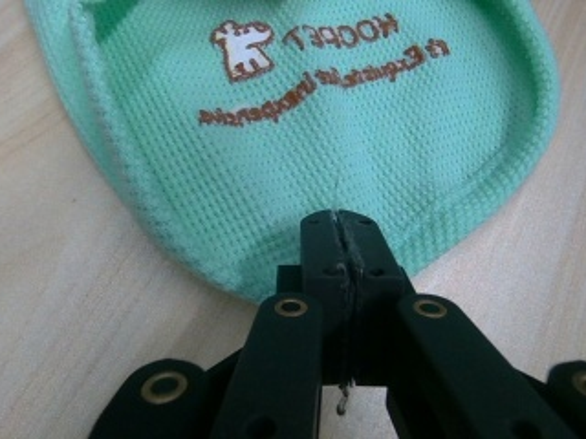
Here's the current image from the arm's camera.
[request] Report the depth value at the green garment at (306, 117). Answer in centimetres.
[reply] Roughly 12.4 centimetres from the viewpoint.
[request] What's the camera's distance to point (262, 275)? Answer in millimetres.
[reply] Point (262, 275) sits about 93 millimetres away.
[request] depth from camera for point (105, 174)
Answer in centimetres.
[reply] Maybe 11.1 centimetres.
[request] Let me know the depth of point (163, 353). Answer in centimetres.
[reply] It's roughly 10.1 centimetres from the lens.
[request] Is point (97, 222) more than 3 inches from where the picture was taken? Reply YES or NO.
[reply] YES
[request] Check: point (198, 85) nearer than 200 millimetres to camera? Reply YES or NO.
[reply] YES
